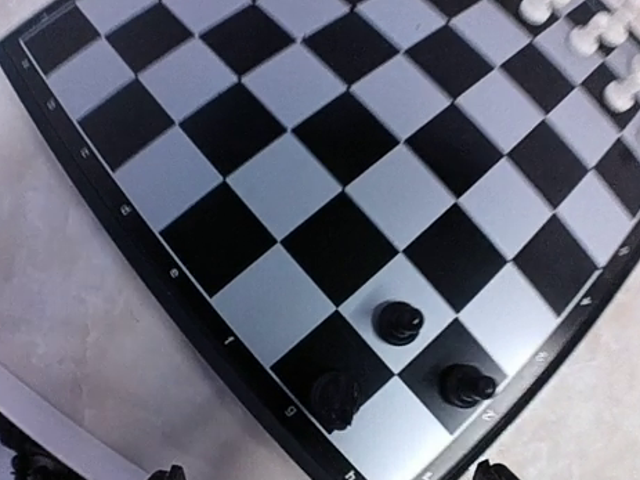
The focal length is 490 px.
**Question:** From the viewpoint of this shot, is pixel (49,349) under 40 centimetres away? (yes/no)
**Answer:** Yes.

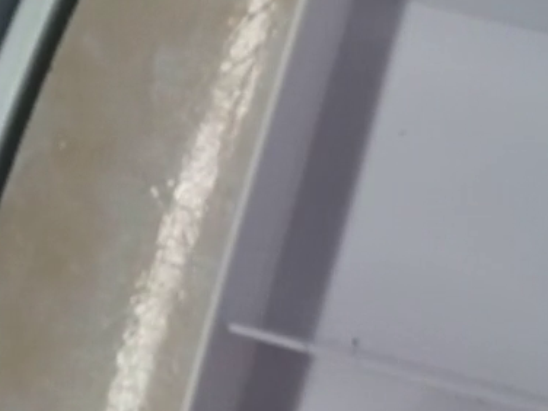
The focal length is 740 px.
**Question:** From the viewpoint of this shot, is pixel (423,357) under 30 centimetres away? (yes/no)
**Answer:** Yes.

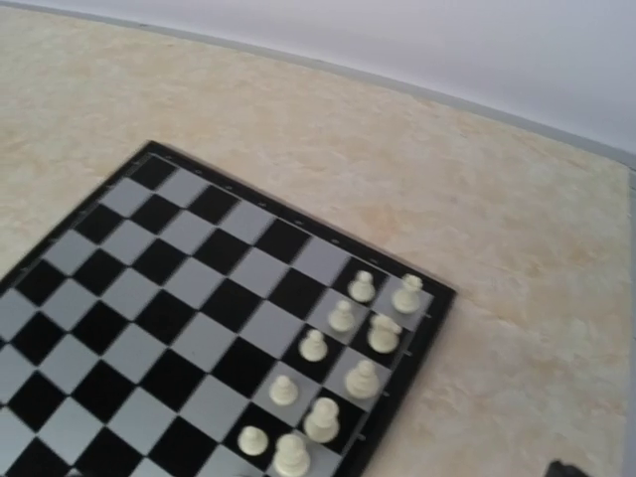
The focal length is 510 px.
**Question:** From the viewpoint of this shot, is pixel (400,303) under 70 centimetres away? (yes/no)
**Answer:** Yes.

